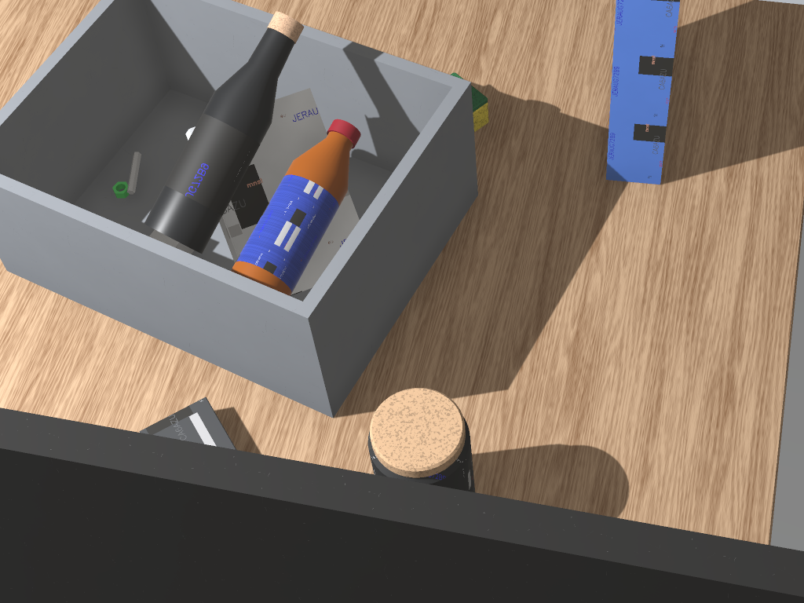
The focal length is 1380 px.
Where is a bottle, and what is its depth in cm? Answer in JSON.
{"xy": [299, 212], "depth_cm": 125.5}
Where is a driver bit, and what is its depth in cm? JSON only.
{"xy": [133, 173], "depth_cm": 148.0}
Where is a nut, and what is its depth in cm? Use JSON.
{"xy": [120, 187], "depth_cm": 148.5}
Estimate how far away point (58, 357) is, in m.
1.372
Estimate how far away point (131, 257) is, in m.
1.253
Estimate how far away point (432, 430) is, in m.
1.132
